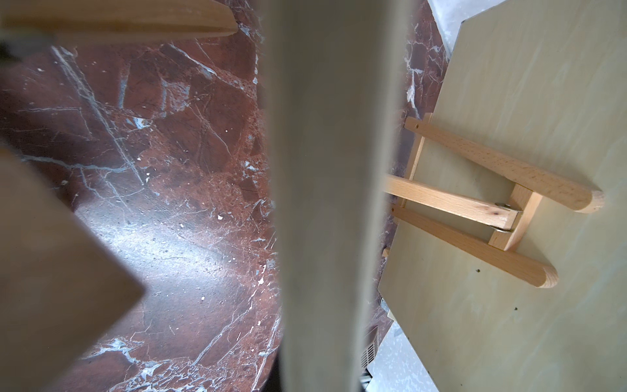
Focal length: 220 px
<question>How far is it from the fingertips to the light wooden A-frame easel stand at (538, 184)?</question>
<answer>Approximately 22.6 cm.</answer>
